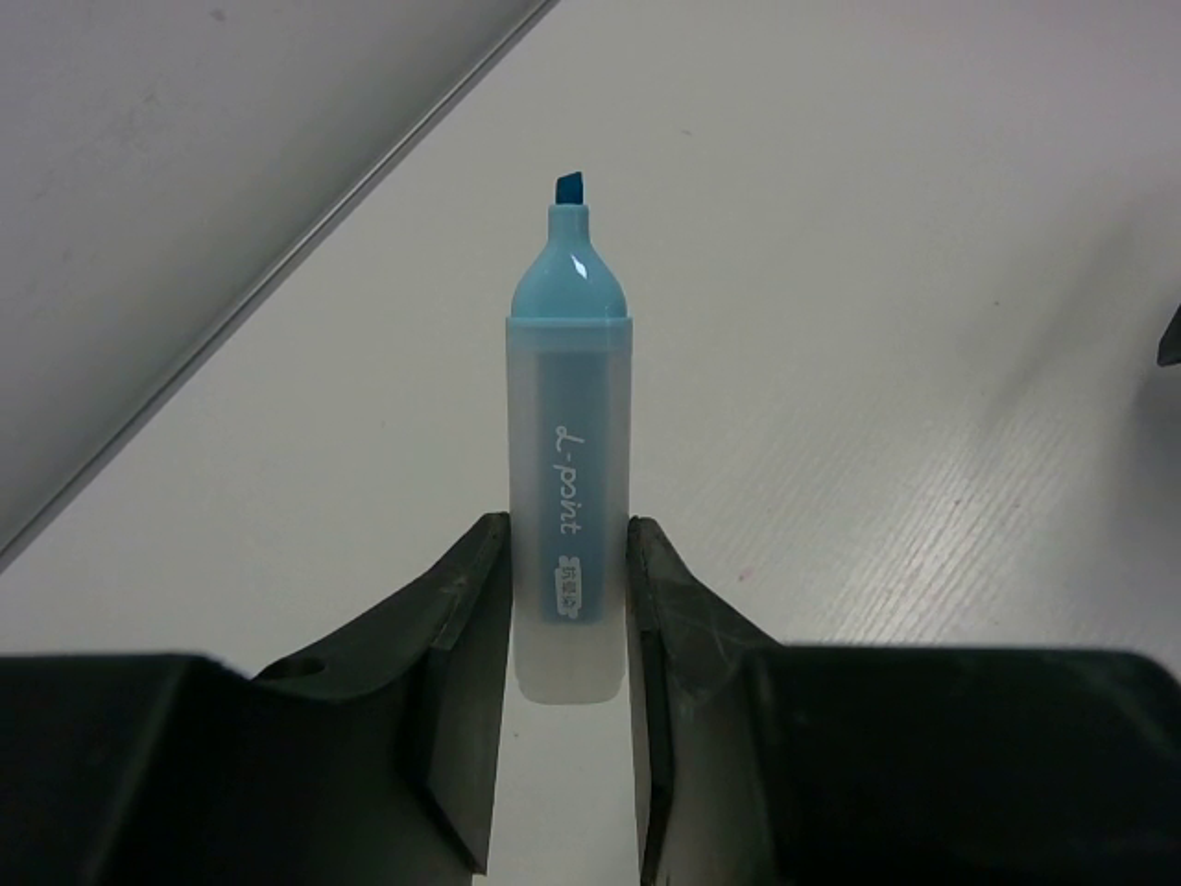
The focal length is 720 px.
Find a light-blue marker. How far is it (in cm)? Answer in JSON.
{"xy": [567, 323], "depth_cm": 12.6}
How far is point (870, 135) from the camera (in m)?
0.46
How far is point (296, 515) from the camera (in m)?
0.46
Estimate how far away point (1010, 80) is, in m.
0.45
